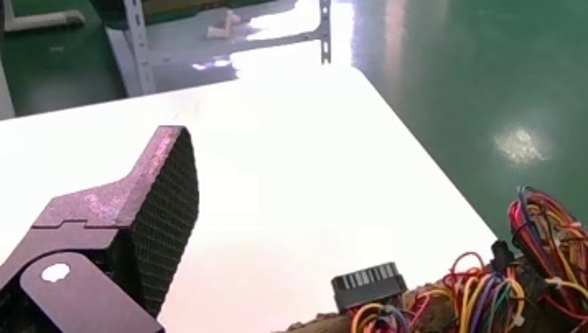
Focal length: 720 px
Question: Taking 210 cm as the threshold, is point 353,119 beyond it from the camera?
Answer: nope

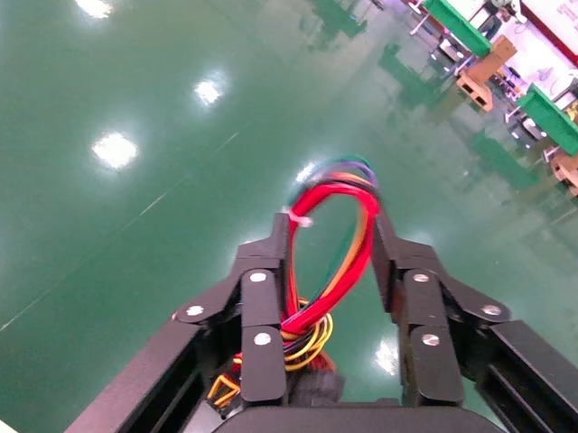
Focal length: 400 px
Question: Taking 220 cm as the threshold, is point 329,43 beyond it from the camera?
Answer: yep

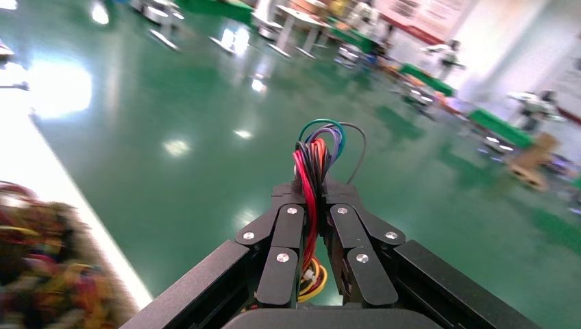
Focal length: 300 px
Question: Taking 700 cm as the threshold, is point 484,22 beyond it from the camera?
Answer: nope

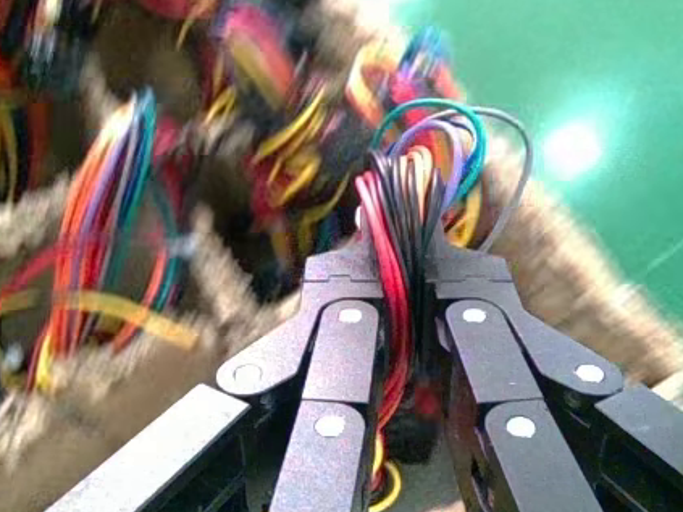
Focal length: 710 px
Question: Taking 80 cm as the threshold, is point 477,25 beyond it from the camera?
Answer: yep

